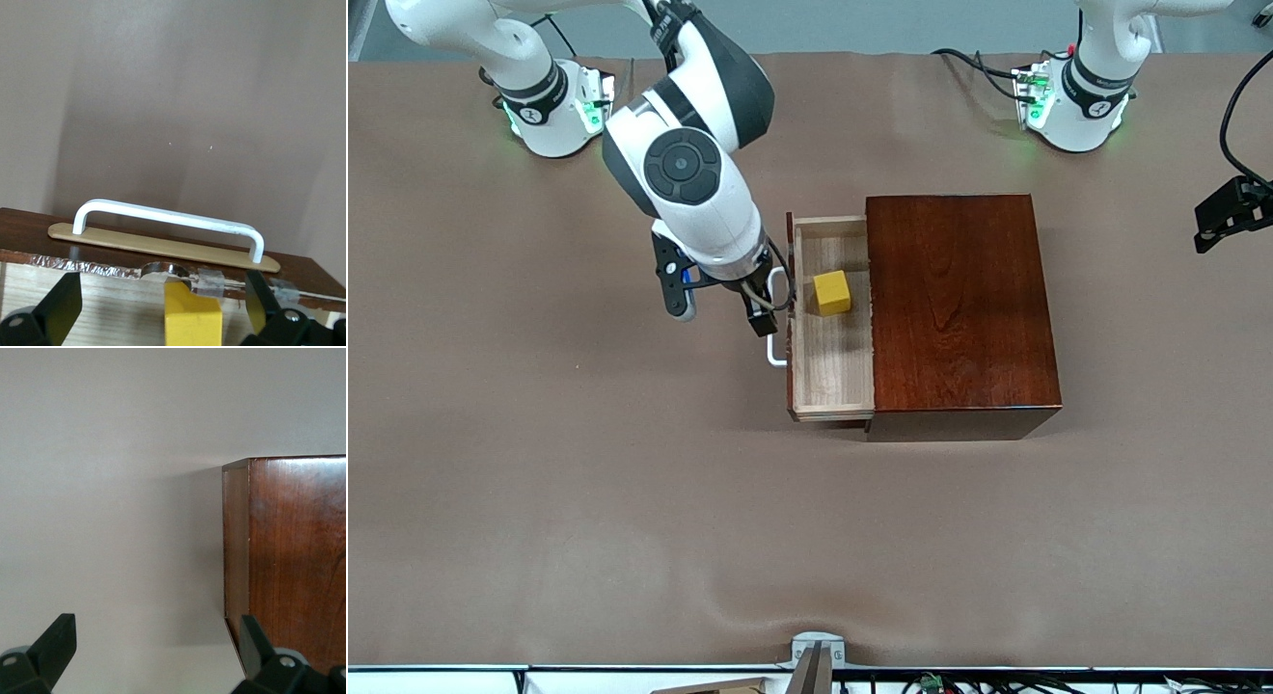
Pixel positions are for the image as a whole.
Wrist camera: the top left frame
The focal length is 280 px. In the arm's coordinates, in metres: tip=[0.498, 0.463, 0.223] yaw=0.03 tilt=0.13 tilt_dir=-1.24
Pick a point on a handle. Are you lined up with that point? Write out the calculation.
Handle: pixel (169, 220)
Spot straight below the gripper: (164, 223)
Offset right in the image ≈ 0.004 m
Offset up in the image ≈ 0.004 m
Image right, in the arm's axes = (cos(yaw), sin(yaw)) = (cos(0.03), sin(0.03)) = (1.000, 0.030)
Image up, in the arm's axes = (-sin(yaw), cos(yaw)) = (-0.030, 1.000)
Move = offset right × image right + offset up × image up = 0.004 × (1.000, 0.030) + 0.004 × (-0.030, 1.000) = (0.004, 0.004) m
Target = tip + move = (0.498, 0.463) + (0.004, 0.004) = (0.502, 0.467) m
Length of the move = √(0.004² + 0.004²) = 0.006 m
Lined up (within 0.02 m)? 0.006 < 0.02, so yes
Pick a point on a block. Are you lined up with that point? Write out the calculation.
Block: pixel (193, 317)
Spot straight below the gripper: (164, 223)
Offset right in the image ≈ 0.022 m
Offset up in the image ≈ -0.074 m
Image right, in the arm's axes = (cos(yaw), sin(yaw)) = (cos(0.03), sin(0.03)) = (1.000, 0.030)
Image up, in the arm's axes = (-sin(yaw), cos(yaw)) = (-0.030, 1.000)
Move = offset right × image right + offset up × image up = 0.022 × (1.000, 0.030) + (-0.074) × (-0.030, 1.000) = (0.024, -0.073) m
Target = tip + move = (0.498, 0.463) + (0.024, -0.073) = (0.522, 0.390) m
Length of the move = √(0.024² + (-0.073)²) = 0.077 m
Lined up (within 0.02 m)? 0.077 ≥ 0.02, so no
